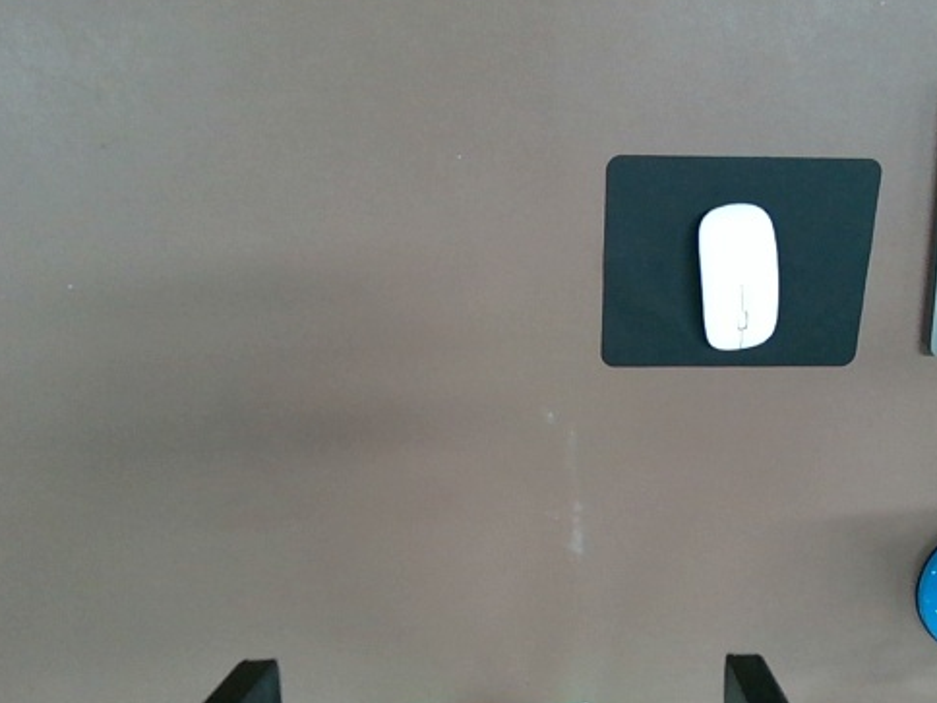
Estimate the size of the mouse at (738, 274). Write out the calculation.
Actual size ≈ 10.8 cm
Endpoints: (734, 203), (744, 346)
Apparent size = √((744 - 734)² + (346 - 203)²) = 143 px
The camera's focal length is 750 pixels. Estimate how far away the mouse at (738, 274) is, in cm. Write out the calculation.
Depth = focal length × actual size / apparent size = 750 × 10.8 / 143 = 56.6 cm
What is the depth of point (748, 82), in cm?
53.3
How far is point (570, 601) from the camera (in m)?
0.674
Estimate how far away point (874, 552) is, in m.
0.672
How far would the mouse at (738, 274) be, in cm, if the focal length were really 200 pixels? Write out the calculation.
Depth = focal length × actual size / apparent size = 200 × 10.8 / 143 = 15.1 cm
